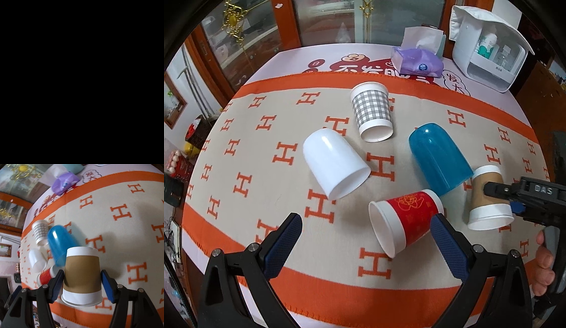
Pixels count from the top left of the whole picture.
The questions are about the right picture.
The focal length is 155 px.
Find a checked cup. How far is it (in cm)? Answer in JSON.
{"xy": [372, 112], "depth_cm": 21.8}
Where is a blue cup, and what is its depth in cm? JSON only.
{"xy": [439, 159], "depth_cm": 19.1}
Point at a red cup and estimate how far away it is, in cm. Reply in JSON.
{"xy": [405, 221], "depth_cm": 14.9}
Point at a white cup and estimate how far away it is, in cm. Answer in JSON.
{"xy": [335, 164], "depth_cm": 18.4}
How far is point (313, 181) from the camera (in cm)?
23.4
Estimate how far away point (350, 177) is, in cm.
19.3
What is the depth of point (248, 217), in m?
0.205
